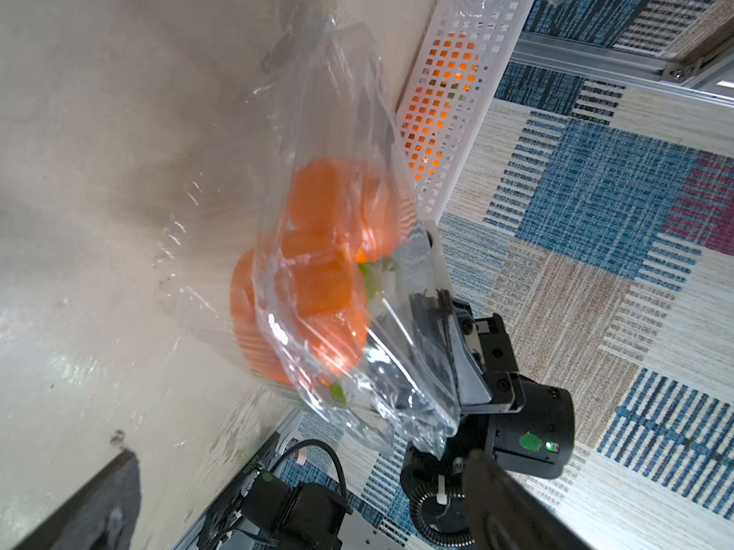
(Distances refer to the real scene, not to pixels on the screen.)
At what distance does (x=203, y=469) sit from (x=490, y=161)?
2.193 feet

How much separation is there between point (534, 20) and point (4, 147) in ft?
2.463

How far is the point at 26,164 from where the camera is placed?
8.0cm

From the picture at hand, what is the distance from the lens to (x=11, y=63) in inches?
2.74

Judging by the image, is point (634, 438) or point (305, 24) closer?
point (305, 24)

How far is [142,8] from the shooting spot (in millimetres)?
96

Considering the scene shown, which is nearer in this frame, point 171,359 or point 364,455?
point 171,359

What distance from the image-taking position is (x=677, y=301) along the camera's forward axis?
2.157ft

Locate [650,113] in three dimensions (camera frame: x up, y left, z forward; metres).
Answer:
(0.251, -0.457, 0.657)

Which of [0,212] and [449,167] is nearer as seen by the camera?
[0,212]

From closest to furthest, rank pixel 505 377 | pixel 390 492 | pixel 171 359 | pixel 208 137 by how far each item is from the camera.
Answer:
pixel 208 137 < pixel 171 359 < pixel 505 377 < pixel 390 492

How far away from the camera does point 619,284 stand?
26.40 inches

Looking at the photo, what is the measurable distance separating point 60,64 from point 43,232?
0.047 metres

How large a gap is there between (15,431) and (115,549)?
82 millimetres

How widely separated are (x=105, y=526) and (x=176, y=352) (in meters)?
0.139

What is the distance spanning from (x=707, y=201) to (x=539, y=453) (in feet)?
1.914

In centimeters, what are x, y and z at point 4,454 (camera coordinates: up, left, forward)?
(-6.3, 13.5, 10.5)

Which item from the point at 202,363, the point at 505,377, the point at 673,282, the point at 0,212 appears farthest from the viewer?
the point at 673,282

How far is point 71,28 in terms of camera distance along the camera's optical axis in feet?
0.260

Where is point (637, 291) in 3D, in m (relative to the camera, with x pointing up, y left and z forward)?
(-0.027, -0.444, 0.667)

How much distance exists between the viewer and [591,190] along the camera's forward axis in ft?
2.211

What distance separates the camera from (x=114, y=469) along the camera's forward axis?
3.20 inches

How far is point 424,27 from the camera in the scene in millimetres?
434
